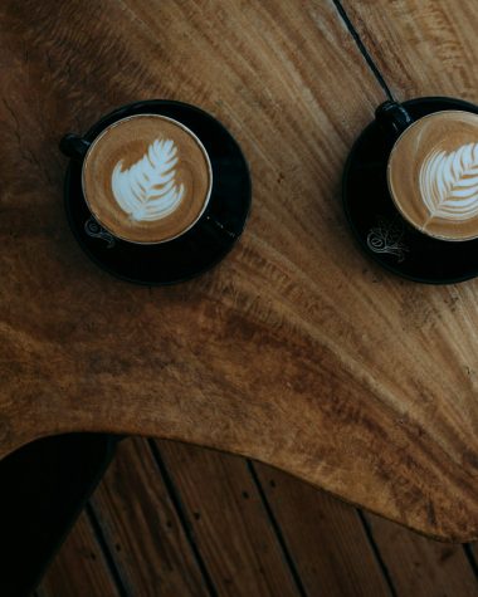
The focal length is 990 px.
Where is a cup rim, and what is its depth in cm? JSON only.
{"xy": [186, 131], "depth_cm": 75.3}
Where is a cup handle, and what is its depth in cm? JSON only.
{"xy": [393, 118], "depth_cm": 77.4}
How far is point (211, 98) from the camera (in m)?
0.815
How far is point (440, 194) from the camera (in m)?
0.747
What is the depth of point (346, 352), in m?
0.817
